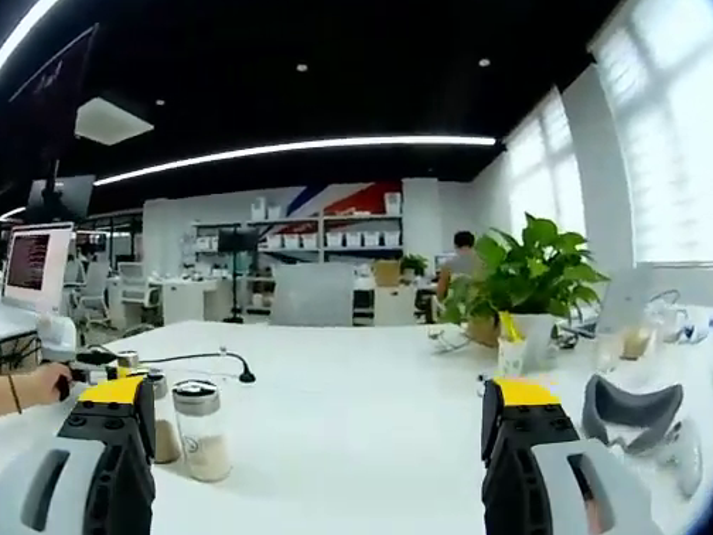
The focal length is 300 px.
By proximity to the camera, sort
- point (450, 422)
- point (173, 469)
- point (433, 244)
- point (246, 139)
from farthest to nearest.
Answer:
point (433, 244) > point (246, 139) > point (450, 422) > point (173, 469)

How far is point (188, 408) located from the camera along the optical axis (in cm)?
25.7

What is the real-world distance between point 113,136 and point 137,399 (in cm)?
401.4

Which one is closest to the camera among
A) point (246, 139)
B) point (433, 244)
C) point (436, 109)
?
point (436, 109)

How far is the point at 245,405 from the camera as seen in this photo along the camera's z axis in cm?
48.4

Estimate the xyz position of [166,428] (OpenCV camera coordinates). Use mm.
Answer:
(-231, 211, 280)

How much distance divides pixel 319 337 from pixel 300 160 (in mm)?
4460

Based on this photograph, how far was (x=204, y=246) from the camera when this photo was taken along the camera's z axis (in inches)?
203.41

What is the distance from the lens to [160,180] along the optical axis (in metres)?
4.645

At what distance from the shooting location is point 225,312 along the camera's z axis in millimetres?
4178

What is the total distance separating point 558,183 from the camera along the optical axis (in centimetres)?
259.4

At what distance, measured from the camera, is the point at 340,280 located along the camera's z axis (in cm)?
158.9

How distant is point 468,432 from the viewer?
1.272ft

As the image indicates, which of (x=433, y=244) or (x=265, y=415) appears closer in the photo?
(x=265, y=415)

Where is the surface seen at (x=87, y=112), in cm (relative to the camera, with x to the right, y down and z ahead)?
(-267.8, -154.6, 175.7)

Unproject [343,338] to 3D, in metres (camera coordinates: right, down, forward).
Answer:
(-0.044, 0.250, 1.025)

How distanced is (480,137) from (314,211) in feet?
10.608

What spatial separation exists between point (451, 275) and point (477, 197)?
339.7 centimetres

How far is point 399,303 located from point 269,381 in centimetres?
249.4

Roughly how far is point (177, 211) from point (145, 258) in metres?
1.196

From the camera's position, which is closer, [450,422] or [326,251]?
[450,422]

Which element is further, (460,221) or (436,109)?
(460,221)

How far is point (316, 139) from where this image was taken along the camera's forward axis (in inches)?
142.34
